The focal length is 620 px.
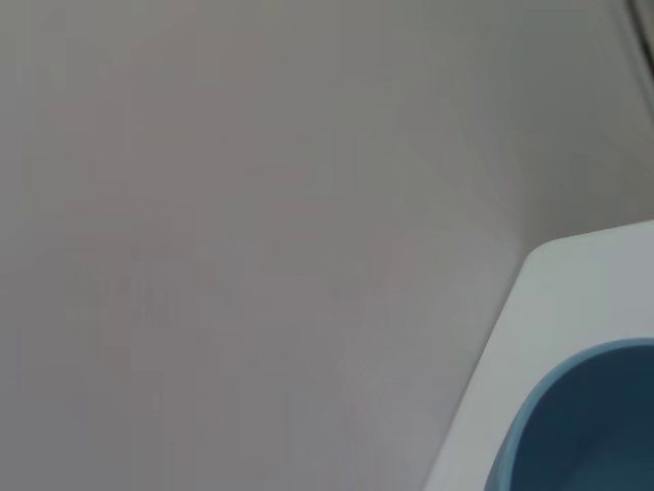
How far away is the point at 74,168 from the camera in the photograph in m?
0.342

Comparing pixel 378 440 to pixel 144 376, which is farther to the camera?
pixel 378 440

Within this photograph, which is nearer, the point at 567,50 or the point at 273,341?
the point at 273,341

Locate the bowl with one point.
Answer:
(582, 431)

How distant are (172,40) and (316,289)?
197 millimetres

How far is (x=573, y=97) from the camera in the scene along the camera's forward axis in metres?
0.908

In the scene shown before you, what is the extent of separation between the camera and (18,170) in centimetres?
32.1

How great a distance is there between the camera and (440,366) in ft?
1.809

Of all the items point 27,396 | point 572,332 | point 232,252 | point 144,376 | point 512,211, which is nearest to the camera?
point 27,396

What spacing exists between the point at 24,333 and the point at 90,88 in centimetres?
14.2

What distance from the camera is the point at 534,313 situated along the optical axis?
610 millimetres

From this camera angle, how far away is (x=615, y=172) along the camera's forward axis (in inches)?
38.03

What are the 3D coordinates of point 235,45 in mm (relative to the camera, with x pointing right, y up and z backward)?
(-60, 144, -445)

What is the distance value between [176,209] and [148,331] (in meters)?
0.078

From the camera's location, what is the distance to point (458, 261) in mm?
608

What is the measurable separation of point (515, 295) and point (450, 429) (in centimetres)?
18.3

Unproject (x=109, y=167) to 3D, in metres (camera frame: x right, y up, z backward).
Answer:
(-0.120, 0.046, -0.358)

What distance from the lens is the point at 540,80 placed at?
2.730 feet
